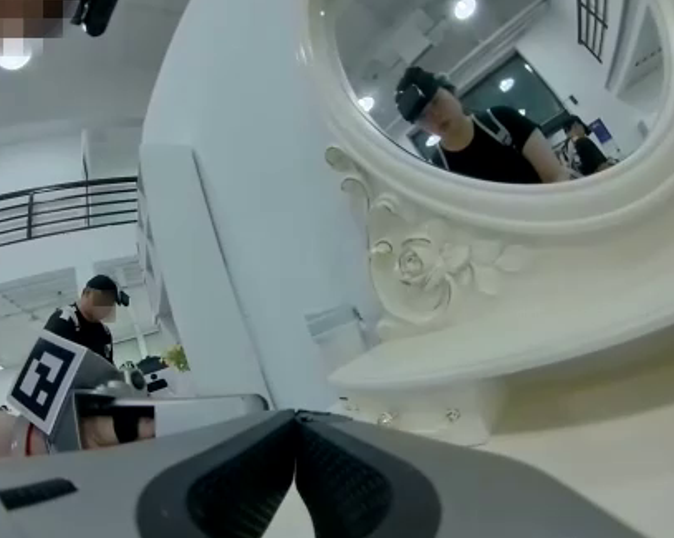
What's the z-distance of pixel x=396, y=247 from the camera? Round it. Somewhere near 36 centimetres.
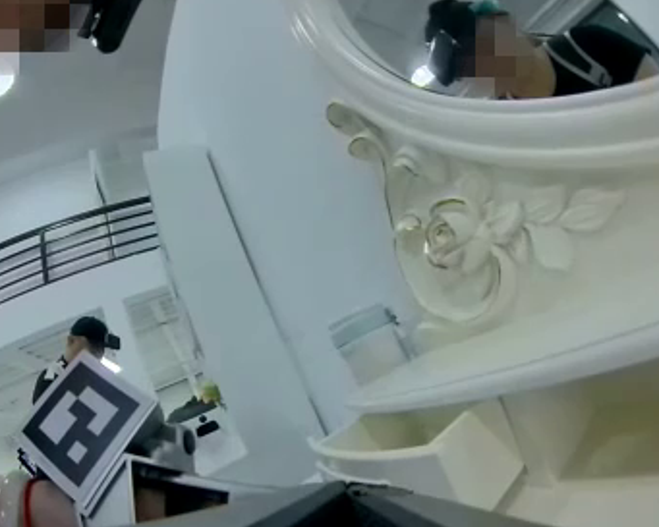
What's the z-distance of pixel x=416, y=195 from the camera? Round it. Somewhere near 31 centimetres.
